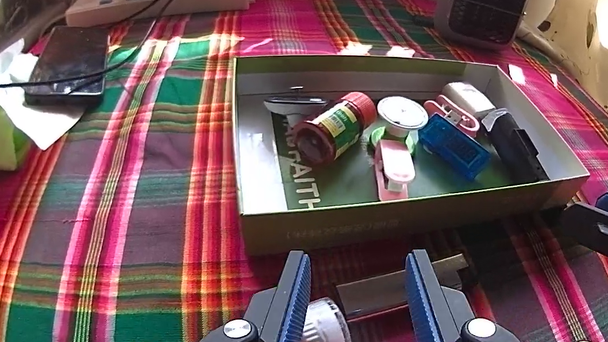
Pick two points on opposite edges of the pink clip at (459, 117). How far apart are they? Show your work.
Actual size ≈ 4.6 cm
Edges: (429, 100), (478, 128)
Apparent size = √((478 − 429)² + (128 − 100)²) = 56 px
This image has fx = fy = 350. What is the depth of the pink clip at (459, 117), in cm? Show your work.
Distance = focal length × actual size ÷ apparent size = 350 × 4.6 ÷ 56 = 28.7 cm
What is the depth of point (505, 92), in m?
0.31
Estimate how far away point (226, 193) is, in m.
0.20
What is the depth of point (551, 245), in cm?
21.5
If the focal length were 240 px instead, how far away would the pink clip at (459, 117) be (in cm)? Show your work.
Distance = focal length × actual size ÷ apparent size = 240 × 4.6 ÷ 56 = 19.7 cm
